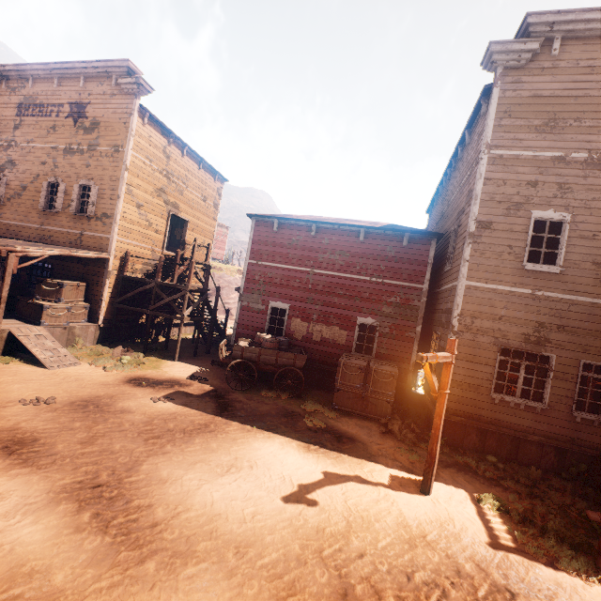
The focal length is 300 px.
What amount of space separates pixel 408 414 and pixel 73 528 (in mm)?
10082

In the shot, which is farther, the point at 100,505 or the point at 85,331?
the point at 85,331

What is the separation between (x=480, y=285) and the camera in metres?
8.98

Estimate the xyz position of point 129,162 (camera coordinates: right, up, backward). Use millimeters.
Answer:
(-7828, 6284, -13727)

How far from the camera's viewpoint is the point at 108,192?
543 inches

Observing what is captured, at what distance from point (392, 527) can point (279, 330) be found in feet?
31.0

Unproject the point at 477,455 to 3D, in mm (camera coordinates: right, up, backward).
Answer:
(5210, -4574, -8844)

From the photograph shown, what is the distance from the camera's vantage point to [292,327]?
13.4 meters

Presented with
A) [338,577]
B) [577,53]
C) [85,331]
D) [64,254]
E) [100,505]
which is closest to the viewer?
[338,577]

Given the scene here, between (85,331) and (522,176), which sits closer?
(522,176)

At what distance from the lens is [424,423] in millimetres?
10680

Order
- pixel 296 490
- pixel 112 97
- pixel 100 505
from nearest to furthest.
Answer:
pixel 100 505 < pixel 296 490 < pixel 112 97

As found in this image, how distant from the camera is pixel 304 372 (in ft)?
43.7

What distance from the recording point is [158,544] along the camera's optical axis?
164 inches

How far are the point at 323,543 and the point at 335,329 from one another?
8.69 metres

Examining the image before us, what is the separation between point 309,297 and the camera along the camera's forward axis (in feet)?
43.5

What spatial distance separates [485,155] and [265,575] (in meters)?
11.2

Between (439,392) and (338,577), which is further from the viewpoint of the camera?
(439,392)

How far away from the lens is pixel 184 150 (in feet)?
55.4

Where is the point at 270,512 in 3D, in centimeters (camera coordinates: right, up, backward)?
(-51, -363, -515)

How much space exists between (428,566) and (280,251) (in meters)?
11.4

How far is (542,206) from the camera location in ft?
28.5

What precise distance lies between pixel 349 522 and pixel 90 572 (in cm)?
380
